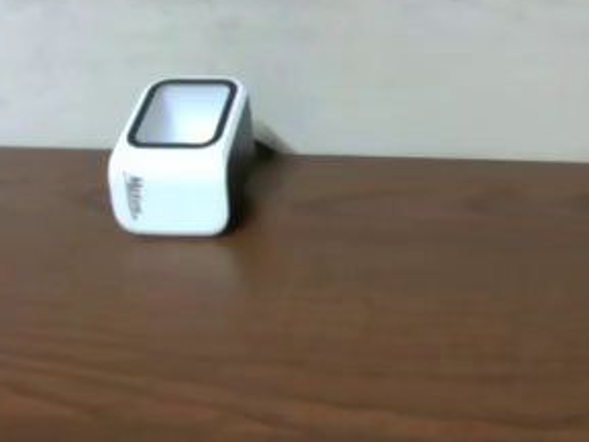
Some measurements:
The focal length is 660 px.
How far away from the viewer does pixel (416, 172) sit in centimetres?
Answer:
approximately 58.1 cm
Which is closer: pixel (465, 422), pixel (123, 15)?
Answer:
pixel (465, 422)
Could you work out the distance between pixel (465, 422) and pixel (581, 204) in centimetres?
Answer:
approximately 26.1 cm
What's the camera depth reading for pixel (553, 337) in centimetres?
Answer:
approximately 36.5 cm
